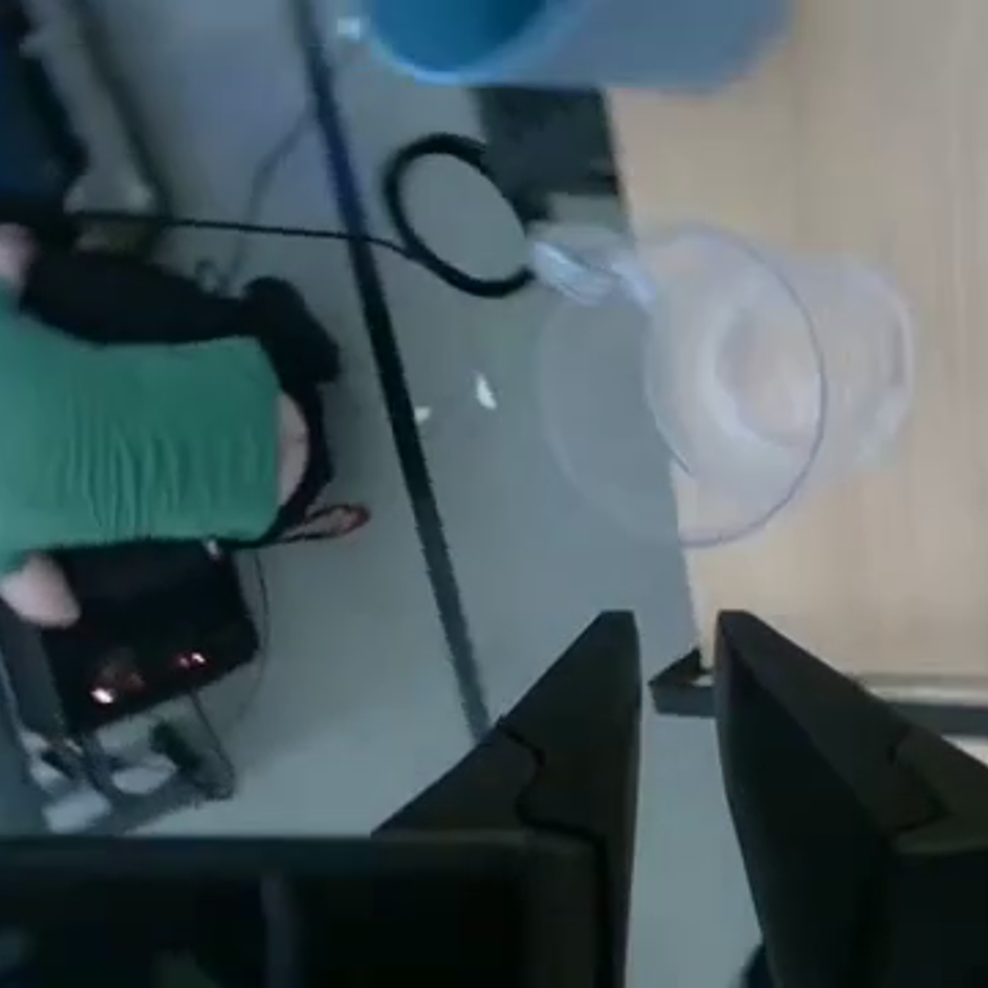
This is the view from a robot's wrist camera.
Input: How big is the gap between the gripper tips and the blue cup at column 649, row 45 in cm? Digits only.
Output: 16.4
